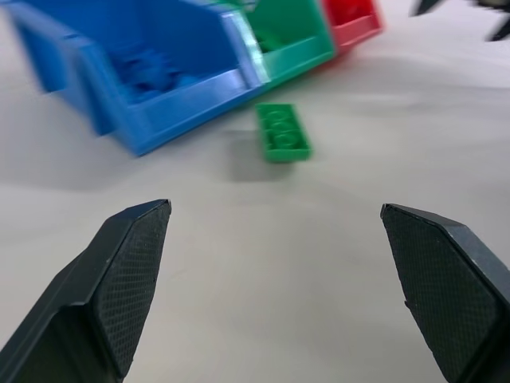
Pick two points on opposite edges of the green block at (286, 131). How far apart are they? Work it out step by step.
Physical size ≈ 3.1 cm
Edges: (260, 135), (303, 129)
Apparent size = √((303 − 260)² + (135 − 129)²) = 43 px
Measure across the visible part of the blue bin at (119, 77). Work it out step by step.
Physical size ≈ 17.9 cm
Edges: (37, 77), (266, 77)
Apparent size = 266 − 37 = 229 px
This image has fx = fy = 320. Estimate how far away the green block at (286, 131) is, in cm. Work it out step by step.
Distance from the camera = focal length × physical size ÷ apparent size = 320 × 3.1 ÷ 43 = 23.1 cm
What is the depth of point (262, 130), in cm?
22.1
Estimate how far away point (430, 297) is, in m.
0.075
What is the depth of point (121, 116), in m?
0.189
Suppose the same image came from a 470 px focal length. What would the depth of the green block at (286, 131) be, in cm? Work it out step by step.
Distance from the camera = focal length × physical size ÷ apparent size = 470 × 3.1 ÷ 43 = 33.9 cm
